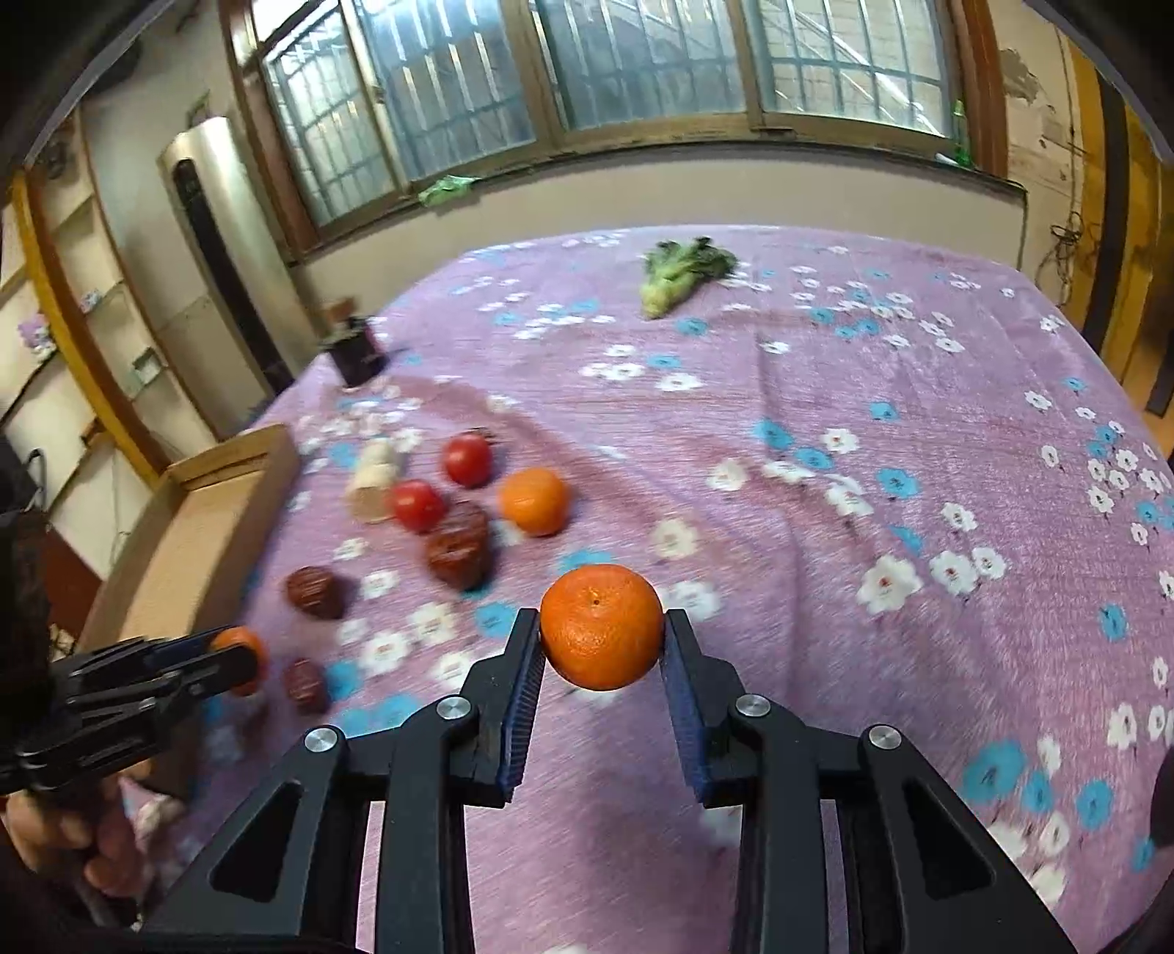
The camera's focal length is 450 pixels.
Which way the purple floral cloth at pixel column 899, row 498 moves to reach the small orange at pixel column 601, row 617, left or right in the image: left.
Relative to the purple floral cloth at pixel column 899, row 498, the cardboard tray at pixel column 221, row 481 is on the left in the image.
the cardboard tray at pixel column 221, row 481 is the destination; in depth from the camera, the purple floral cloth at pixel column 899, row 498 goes farther
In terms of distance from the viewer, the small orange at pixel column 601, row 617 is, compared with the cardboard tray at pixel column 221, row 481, closer.
